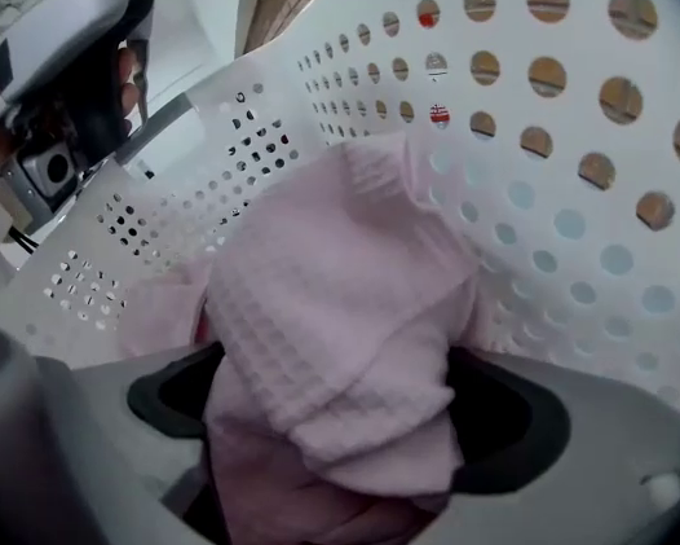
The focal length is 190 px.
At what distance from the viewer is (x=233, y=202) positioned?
0.165m

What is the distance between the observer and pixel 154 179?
0.113m

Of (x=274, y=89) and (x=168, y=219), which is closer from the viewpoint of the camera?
(x=274, y=89)

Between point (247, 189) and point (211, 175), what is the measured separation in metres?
0.036

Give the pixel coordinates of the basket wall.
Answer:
(559, 121)

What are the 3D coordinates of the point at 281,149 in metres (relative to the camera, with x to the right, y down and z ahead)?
(-0.053, -0.111, 0.153)

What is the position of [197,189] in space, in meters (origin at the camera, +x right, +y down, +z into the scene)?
(-0.127, -0.071, 0.139)

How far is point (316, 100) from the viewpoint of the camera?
0.116 metres

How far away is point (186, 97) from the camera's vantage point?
3.60 inches

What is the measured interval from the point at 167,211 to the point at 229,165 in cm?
7.3

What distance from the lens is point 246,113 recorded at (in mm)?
120

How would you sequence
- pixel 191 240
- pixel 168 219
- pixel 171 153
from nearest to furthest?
pixel 171 153
pixel 168 219
pixel 191 240

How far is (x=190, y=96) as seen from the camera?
92 millimetres

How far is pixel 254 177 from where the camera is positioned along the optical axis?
0.162 metres

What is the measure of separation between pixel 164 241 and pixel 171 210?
3.8 centimetres

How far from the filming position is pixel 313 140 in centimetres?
15.6

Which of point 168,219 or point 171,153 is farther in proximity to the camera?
point 168,219

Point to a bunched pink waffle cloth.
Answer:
(338, 303)

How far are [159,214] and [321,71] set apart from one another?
17.8cm
